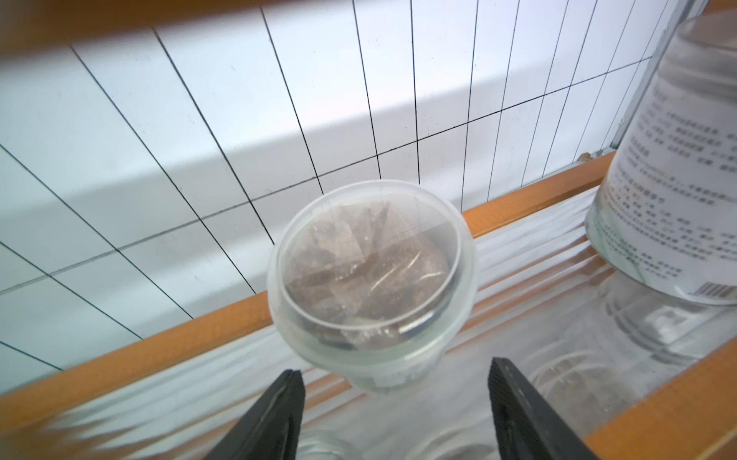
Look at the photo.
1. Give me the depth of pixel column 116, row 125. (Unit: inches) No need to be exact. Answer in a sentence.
Seen from the camera, pixel column 116, row 125 lies at a depth of 8 in.
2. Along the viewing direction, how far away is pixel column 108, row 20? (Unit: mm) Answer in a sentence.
Measured from the camera, pixel column 108, row 20 is 172 mm away.
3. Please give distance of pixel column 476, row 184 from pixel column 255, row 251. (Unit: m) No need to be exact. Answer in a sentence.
The segment joining pixel column 476, row 184 and pixel column 255, row 251 has a length of 0.35 m.
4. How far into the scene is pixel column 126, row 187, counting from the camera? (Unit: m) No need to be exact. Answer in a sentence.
Pixel column 126, row 187 has a depth from the camera of 0.23 m.
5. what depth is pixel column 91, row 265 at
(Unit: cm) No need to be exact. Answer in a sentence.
The depth of pixel column 91, row 265 is 25 cm.
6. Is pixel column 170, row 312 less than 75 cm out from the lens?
Yep
